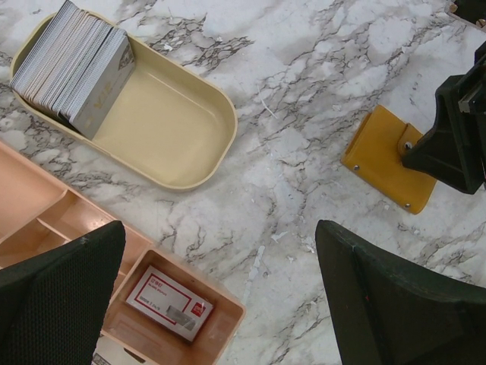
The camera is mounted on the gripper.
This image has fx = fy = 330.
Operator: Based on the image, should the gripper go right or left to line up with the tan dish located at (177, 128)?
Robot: left
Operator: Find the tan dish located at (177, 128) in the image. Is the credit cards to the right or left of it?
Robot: left
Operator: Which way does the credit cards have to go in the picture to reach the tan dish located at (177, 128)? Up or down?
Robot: down
